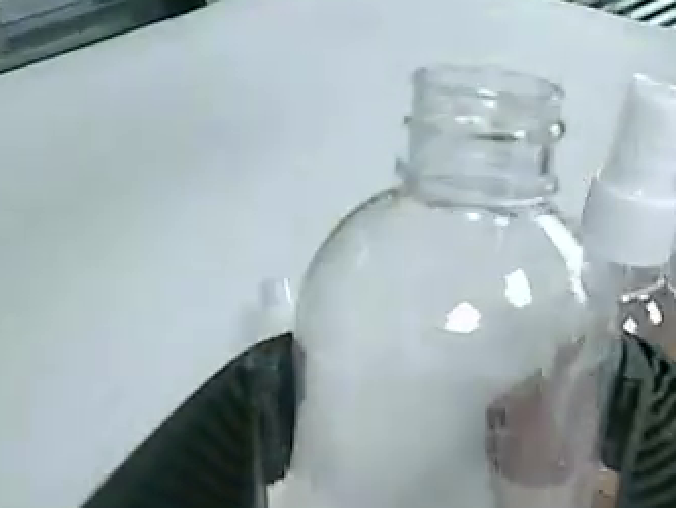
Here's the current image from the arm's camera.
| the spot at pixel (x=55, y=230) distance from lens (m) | 0.476 |
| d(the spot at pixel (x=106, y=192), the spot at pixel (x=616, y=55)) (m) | 0.303 |
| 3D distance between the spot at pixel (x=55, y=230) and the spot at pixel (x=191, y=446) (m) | 0.390 |
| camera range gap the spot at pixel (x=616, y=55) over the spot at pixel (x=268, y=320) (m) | 0.146 |
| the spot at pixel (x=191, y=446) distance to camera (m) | 0.106 |
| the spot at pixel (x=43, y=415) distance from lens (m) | 0.370 |
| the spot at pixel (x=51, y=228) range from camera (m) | 0.478 |
